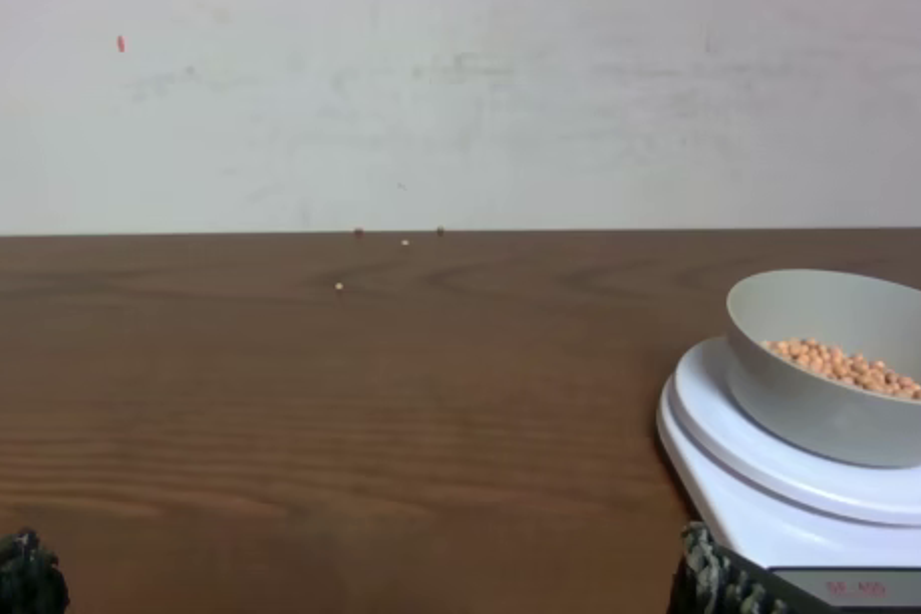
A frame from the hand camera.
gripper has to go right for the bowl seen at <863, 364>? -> yes
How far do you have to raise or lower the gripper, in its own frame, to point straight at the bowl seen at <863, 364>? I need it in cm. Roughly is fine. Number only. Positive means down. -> 8
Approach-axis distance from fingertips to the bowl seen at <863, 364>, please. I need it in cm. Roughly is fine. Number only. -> 23
